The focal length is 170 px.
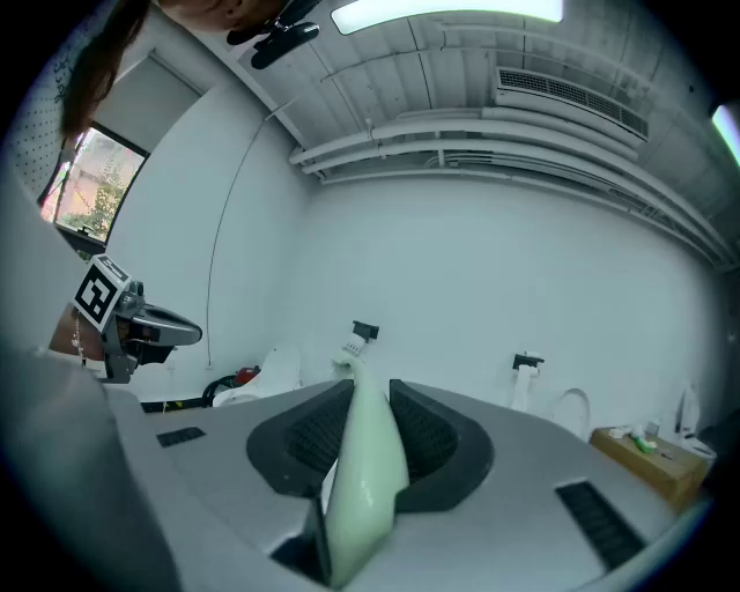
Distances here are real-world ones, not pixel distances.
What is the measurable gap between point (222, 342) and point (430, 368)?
1719 mm

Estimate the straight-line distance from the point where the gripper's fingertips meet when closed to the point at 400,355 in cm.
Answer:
116.4

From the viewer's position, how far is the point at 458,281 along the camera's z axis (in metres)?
1.15

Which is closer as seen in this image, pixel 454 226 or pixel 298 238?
pixel 454 226

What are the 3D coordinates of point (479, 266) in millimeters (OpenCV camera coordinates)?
(761, -204, 1113)

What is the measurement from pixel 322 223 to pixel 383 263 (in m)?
0.89

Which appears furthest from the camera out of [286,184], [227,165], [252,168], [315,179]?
[315,179]

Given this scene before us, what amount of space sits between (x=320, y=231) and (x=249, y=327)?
1.21 metres

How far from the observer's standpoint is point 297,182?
1.71m

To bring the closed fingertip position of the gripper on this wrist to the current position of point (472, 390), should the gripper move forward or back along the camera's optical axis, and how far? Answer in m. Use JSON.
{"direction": "forward", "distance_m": 0.857}

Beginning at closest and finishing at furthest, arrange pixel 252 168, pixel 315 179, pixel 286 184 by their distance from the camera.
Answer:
pixel 252 168 → pixel 286 184 → pixel 315 179

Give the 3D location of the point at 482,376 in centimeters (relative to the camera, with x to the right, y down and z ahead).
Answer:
(71.8, 52.2, 96.1)

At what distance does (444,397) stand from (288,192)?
217.2 centimetres

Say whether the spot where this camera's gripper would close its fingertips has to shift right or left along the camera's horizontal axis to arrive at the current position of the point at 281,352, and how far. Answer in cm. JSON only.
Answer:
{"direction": "left", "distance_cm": 65.9}

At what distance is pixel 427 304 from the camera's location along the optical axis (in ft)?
3.93

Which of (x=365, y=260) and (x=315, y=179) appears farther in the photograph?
(x=315, y=179)

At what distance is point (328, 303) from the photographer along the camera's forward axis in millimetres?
1506

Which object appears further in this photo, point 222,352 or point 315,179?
point 315,179

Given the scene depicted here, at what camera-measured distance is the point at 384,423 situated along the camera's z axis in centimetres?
8.7

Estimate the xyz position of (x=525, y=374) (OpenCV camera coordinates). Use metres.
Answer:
(0.921, 0.470, 0.793)

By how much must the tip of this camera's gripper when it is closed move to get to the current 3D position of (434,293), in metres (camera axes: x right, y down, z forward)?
(0.451, -0.070, 1.090)

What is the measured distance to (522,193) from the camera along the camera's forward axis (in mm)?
1065

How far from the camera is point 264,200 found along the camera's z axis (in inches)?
55.88

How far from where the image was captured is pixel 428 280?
1231 mm

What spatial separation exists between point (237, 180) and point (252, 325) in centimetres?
134.4

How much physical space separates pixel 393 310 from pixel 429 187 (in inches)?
44.86

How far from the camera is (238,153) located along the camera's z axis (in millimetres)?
1048
